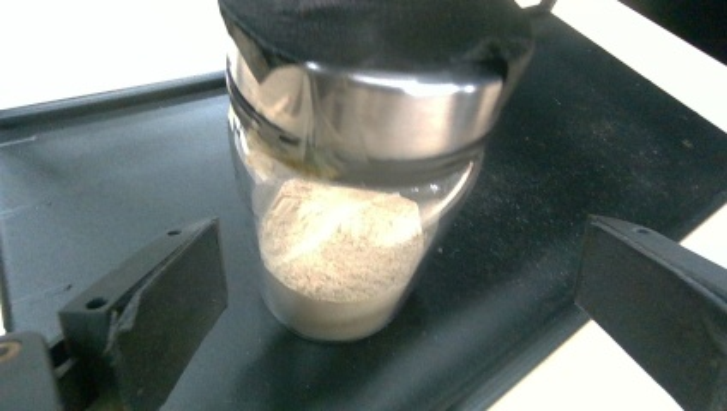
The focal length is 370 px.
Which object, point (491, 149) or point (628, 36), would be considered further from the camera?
point (628, 36)

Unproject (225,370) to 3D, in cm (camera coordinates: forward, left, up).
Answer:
(12.3, 4.6, -5.5)

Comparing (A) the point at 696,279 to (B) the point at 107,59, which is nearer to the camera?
(A) the point at 696,279

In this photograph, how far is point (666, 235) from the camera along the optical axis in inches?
7.53

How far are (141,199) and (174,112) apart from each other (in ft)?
0.18

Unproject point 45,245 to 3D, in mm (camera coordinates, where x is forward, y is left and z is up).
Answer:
(136, 118, -15)

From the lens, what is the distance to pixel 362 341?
0.14 m

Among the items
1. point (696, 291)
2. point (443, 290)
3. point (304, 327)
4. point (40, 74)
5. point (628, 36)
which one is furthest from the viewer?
point (628, 36)

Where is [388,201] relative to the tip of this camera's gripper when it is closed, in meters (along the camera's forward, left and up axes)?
(-0.041, 0.005, 0.008)

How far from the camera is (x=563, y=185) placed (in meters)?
0.20

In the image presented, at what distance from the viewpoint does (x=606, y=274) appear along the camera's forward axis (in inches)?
3.18

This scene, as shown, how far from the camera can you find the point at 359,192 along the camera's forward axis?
7.0cm

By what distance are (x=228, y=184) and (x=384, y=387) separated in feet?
0.35

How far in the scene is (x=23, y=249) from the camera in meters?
0.13

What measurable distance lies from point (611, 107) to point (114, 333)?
30.3 centimetres

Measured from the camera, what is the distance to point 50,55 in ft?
0.68

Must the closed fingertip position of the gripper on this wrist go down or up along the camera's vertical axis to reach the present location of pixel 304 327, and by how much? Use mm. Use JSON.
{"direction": "down", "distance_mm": 33}

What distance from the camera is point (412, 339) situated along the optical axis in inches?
5.47

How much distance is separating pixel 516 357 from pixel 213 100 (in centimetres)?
18.6

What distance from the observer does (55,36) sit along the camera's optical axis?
0.709 feet

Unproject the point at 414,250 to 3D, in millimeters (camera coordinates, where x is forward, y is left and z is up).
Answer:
(96, -13, -12)

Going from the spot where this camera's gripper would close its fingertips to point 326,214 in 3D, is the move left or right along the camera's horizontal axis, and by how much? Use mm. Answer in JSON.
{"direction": "left", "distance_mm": 17}

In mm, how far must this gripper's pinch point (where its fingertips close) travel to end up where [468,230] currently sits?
72

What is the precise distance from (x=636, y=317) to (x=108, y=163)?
0.19 meters

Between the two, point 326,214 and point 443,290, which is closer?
point 326,214

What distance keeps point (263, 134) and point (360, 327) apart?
0.08m

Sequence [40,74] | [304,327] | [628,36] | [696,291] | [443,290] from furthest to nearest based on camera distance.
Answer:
[628,36], [40,74], [443,290], [304,327], [696,291]
